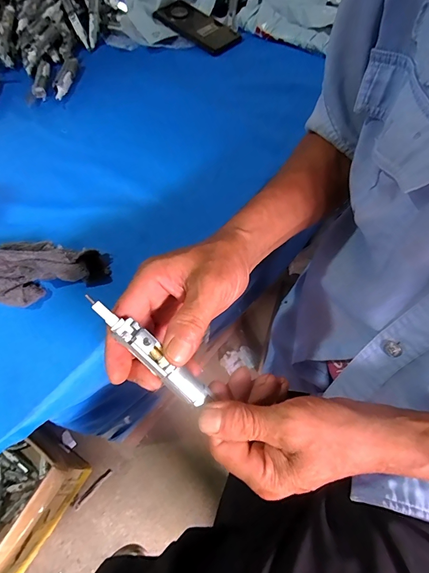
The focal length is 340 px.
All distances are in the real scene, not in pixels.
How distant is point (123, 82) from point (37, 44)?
0.156 metres

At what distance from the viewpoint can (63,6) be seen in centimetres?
62.0

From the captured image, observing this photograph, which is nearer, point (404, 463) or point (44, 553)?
point (404, 463)

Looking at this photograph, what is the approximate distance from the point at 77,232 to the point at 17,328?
128mm

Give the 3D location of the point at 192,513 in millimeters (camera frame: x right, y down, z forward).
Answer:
(-52, 533, 786)

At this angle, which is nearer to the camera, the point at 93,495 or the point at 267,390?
the point at 267,390

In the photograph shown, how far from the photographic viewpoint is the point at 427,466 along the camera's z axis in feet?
0.723

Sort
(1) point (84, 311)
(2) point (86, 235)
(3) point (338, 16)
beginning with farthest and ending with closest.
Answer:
(2) point (86, 235), (1) point (84, 311), (3) point (338, 16)

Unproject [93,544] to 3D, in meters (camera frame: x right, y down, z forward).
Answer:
(-0.278, 0.591, 0.771)

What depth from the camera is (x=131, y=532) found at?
777 millimetres

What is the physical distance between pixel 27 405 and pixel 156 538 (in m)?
0.649

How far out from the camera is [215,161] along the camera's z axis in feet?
1.534

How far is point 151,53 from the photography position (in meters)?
0.605

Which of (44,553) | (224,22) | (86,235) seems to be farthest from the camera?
(44,553)

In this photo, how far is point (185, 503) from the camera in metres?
0.800

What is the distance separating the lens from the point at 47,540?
2.539ft

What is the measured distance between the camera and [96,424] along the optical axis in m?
0.591

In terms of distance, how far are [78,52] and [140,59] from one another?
0.373 feet

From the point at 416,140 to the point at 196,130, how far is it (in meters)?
0.355

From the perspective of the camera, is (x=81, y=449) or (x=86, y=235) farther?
(x=81, y=449)

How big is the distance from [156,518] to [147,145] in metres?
0.807

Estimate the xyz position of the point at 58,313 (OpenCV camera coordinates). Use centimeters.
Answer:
(-16.5, 2.9, 36.1)

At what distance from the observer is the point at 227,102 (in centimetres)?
53.0
